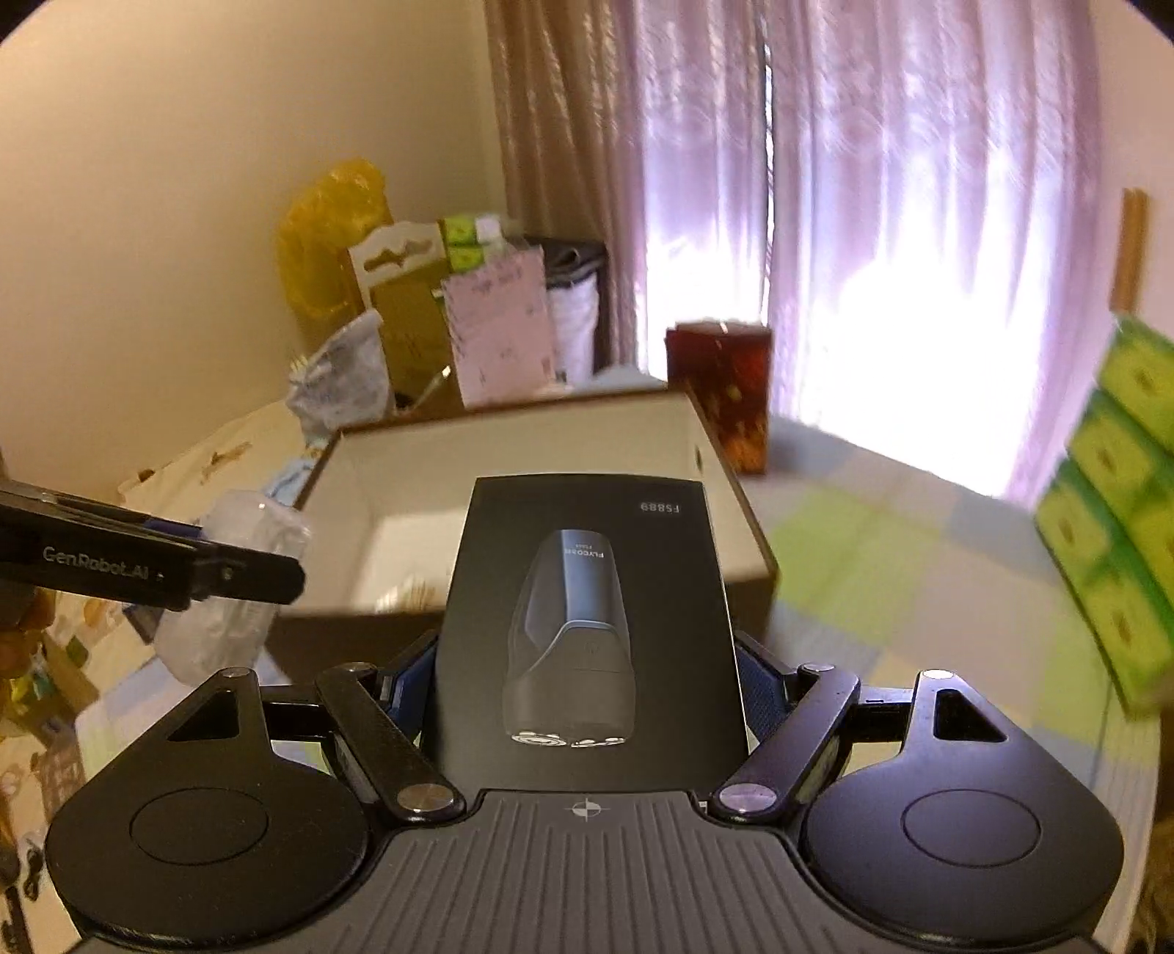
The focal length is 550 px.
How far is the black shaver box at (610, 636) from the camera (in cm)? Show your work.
Real span ≈ 6.7 cm
Edge pixels: (440, 638), (731, 635)
Apparent span = √((731 − 440)² + (638 − 635)²) = 291 px
Depth = focal length × real span / apparent span = 550 × 6.7 / 291 = 12.7 cm
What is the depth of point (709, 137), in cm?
122.2
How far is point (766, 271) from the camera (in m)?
1.342
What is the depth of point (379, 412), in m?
1.230
